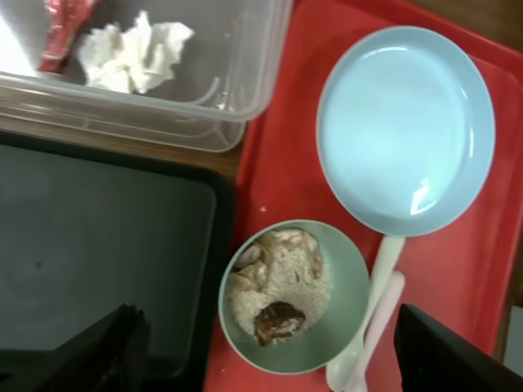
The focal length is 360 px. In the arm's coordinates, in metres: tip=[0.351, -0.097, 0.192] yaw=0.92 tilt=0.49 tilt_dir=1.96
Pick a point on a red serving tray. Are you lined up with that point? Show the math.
Red serving tray: pixel (457, 260)
Spot straight below the gripper: (206, 228)
Gap right in the image ≈ 0.252 m
Gap up in the image ≈ -0.038 m
Image right, in the arm's axes = (cos(yaw), sin(yaw)) = (cos(0.92), sin(0.92)) = (0.606, 0.796)
Image up, in the arm's axes = (-sin(yaw), cos(yaw)) = (-0.796, 0.606)
Move = gap right * image right + gap up * image up = 0.252 * (0.606, 0.796) + (-0.038) * (-0.796, 0.606) = (0.183, 0.178) m
Target = tip + move = (0.351, -0.097) + (0.183, 0.178) = (0.534, 0.081) m
Distance to move = sqrt(0.183^2 + 0.178^2) = 0.255 m
Lined up (within 0.02 m)? 0.255 >= 0.02, so no
